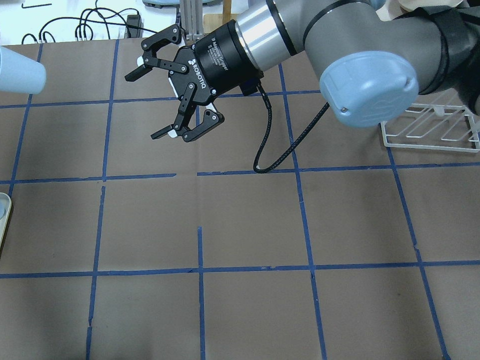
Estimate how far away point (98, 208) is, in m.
0.861
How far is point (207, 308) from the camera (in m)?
0.747
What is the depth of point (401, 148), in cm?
87.8
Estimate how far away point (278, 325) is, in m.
0.732
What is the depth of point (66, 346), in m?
0.737
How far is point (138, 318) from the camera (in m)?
0.748
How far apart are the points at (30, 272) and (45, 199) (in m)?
0.180
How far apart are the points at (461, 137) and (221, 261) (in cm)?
68.2
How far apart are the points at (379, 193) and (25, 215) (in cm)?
86.4
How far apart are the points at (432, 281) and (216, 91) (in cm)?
65.9
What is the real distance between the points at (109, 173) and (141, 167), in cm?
8.6
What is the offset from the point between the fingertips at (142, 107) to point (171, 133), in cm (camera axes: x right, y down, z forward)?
4.3, 4.0, -1.9
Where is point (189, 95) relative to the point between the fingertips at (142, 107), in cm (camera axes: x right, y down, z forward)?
6.9, -0.6, -4.9
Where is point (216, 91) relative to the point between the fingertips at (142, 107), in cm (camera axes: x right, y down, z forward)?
10.4, -0.9, -6.0
